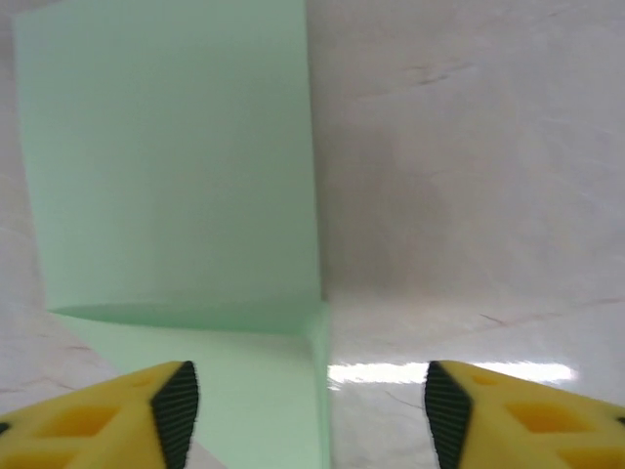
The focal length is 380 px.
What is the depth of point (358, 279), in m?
0.127
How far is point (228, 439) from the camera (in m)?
0.142
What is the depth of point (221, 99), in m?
0.120
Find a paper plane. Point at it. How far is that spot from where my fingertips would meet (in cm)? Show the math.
Where the fingertips would meet: at (310, 380), depth: about 9.3 cm
Paper plane: at (176, 186), depth: about 12.7 cm
Ahead = object depth - fingertip depth = 12.7 - 9.3 = 3.4 cm
Right of the fingertips: about -4.4 cm
Down from the fingertips: about -5.2 cm
Total distance = sqrt(ahead^2 + right^2 + down^2) = sqrt(3.4^2 + (-4.4)^2 + (-5.2)^2) = 7.6 cm
